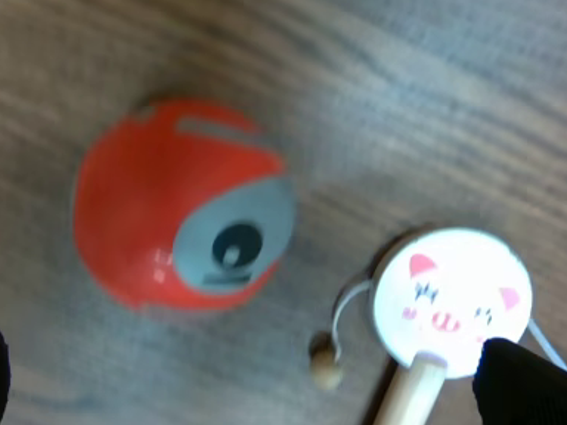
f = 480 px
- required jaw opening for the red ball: 5 cm
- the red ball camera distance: 10 cm
